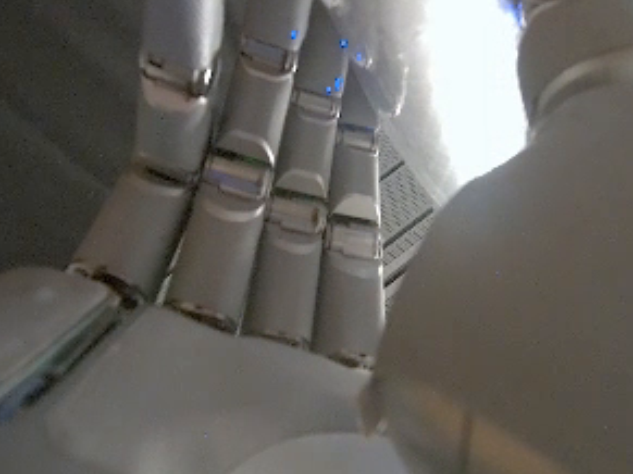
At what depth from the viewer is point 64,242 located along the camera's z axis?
0.750 meters

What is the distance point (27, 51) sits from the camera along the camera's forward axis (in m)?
0.541

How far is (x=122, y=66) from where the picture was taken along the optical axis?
60.1 centimetres

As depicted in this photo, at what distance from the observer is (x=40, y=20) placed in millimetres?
526

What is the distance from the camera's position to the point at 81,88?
596 millimetres
